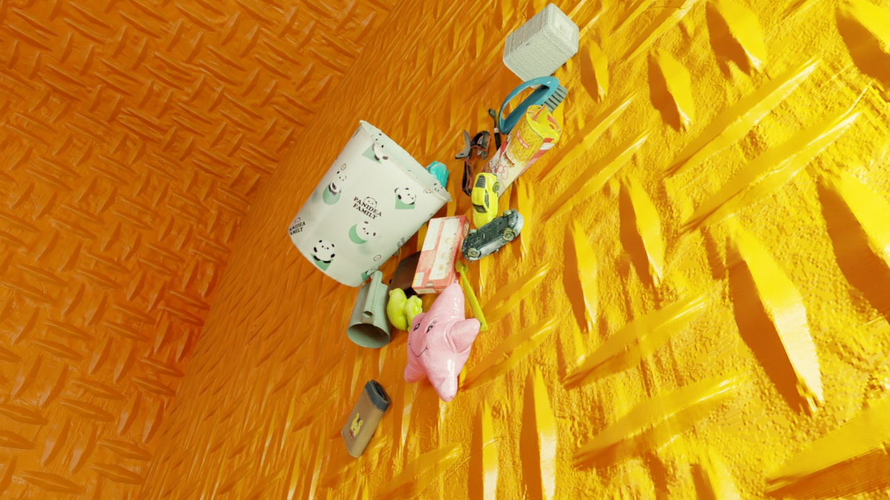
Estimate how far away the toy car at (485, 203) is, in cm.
108.2
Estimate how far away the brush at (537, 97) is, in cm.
112.5
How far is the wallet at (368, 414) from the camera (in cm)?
112.0
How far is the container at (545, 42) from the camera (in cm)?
117.9
